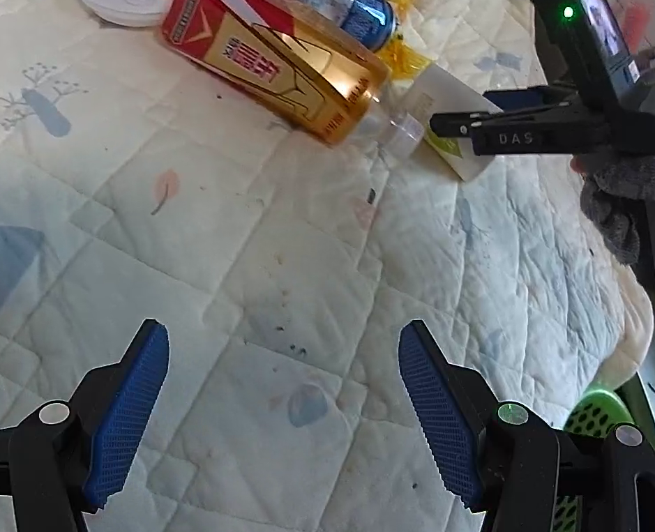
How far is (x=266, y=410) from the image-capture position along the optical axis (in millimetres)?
185

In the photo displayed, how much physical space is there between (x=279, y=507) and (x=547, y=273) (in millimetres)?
303

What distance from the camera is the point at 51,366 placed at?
5.66 inches

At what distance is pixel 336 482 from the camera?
186 mm

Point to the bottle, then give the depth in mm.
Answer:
(273, 60), 227 mm

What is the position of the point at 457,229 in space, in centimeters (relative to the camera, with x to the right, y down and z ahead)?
(9.8, -2.6, 31.3)

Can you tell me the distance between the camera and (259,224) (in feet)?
0.740

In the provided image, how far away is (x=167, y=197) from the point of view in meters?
0.203

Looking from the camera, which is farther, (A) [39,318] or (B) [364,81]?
(B) [364,81]

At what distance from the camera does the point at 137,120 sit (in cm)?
21.2

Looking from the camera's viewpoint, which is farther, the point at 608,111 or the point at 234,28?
the point at 234,28

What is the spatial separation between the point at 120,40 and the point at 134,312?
185mm

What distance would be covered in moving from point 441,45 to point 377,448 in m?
0.432

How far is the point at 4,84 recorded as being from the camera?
0.174m

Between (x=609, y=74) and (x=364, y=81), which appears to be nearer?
(x=609, y=74)

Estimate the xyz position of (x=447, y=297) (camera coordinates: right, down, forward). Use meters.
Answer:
(0.079, 0.021, 0.275)

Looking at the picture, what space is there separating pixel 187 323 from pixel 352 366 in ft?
0.282

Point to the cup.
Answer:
(472, 164)

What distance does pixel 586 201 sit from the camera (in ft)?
0.828
